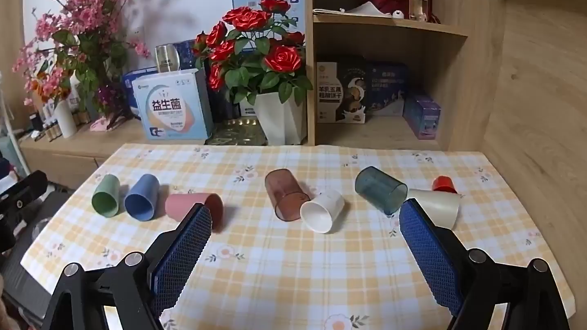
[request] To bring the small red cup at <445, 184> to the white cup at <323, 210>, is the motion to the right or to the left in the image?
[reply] left
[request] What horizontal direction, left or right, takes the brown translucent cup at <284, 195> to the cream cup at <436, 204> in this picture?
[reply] right
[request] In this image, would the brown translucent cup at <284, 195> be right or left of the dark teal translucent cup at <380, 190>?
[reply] left
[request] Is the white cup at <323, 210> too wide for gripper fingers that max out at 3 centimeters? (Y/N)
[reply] Y
